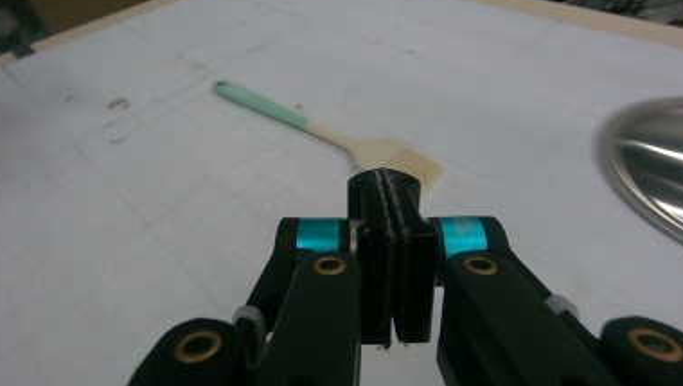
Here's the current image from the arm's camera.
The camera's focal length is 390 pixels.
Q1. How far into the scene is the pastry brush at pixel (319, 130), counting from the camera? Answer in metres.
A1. 0.271 metres

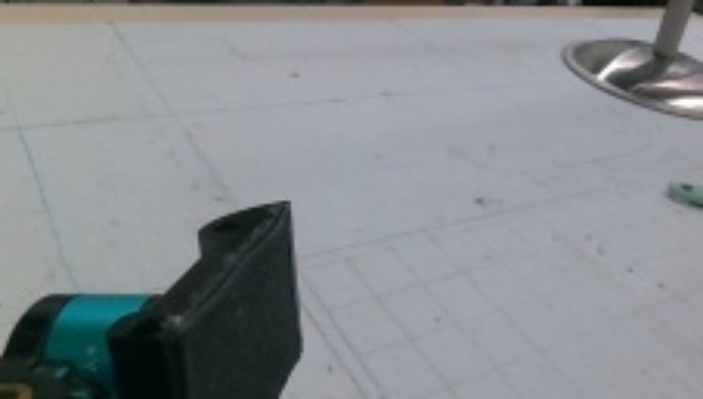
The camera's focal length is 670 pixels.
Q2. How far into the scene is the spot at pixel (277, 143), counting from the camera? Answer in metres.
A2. 0.330 metres

